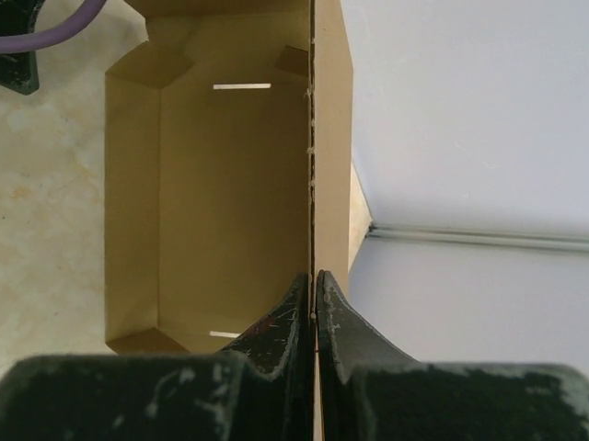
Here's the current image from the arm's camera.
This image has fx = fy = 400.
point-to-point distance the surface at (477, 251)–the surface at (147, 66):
29.1 inches
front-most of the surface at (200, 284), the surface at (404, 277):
the surface at (200, 284)
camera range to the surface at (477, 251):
33.1 inches
